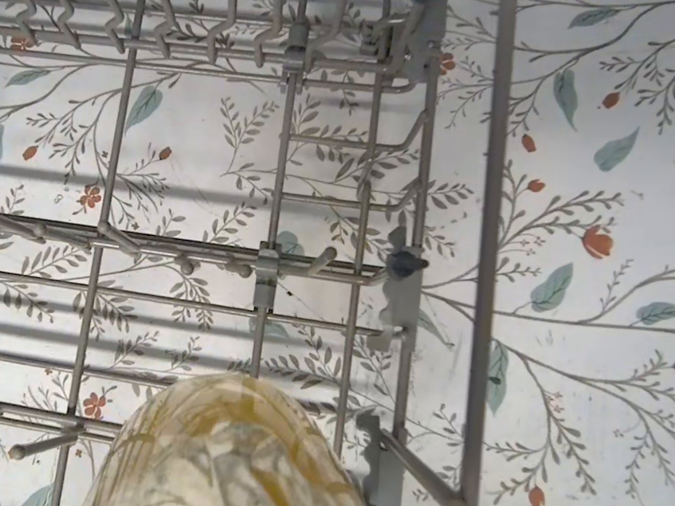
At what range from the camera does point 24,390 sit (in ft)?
0.900

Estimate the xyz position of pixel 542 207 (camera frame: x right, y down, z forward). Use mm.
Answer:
(108, -24, 323)

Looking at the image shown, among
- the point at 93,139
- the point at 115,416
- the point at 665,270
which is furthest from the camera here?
the point at 665,270

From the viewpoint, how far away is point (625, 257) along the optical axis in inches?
12.73

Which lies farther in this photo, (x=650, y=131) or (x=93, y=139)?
(x=650, y=131)

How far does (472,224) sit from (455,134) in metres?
0.049

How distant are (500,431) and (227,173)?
19.7cm

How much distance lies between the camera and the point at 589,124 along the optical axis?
33.3cm

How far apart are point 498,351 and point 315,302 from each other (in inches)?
3.93

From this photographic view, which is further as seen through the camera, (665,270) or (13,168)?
(665,270)

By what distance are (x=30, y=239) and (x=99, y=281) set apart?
43 mm

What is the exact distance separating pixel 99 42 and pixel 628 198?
315 millimetres

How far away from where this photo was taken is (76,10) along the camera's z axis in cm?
31.0

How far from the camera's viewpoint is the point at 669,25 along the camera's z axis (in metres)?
0.346

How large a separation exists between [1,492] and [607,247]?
0.354 m

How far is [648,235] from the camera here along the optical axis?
12.85 inches

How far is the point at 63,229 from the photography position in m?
0.288

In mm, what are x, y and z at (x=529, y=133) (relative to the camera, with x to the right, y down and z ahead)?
(104, -63, 329)

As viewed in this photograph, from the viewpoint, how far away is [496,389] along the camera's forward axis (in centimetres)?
30.5

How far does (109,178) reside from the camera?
280 millimetres

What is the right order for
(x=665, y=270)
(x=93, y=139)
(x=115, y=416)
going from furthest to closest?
(x=665, y=270) > (x=93, y=139) > (x=115, y=416)

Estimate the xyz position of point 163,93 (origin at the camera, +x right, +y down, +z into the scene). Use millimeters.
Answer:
(-106, -89, 308)
